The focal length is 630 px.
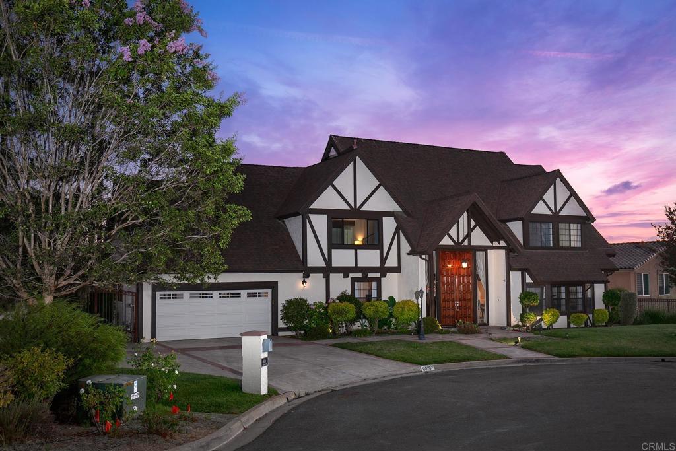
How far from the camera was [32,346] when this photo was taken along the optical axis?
10789 mm

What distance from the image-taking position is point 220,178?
1823 centimetres

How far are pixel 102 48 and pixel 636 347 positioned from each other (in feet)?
65.1

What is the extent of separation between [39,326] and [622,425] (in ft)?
34.2

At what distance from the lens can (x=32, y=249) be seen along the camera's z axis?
15891 mm

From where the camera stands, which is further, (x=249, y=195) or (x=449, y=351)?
(x=249, y=195)

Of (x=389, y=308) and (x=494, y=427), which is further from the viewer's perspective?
(x=389, y=308)

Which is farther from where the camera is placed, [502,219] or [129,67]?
[502,219]

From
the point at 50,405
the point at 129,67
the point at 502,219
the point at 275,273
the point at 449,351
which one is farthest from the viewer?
the point at 502,219

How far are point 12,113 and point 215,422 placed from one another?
1012 cm

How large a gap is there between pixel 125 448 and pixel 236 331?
16916 millimetres

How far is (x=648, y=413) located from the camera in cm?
1178

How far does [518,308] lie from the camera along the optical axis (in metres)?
29.5

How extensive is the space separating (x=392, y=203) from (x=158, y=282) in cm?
1315

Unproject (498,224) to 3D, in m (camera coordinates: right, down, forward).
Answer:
(7.17, -0.03, 28.22)

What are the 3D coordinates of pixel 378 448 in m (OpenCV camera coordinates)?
(0.62, 3.37, 9.60)

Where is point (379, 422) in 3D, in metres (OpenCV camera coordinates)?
(0.76, 3.56, 11.41)

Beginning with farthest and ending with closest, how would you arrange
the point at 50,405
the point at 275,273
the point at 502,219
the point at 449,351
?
the point at 502,219 → the point at 275,273 → the point at 449,351 → the point at 50,405

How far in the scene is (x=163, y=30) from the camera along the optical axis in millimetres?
17938

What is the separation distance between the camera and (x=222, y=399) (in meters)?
12.8

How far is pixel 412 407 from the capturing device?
12852 millimetres

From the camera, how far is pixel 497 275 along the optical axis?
2984 cm

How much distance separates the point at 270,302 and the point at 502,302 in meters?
10.9
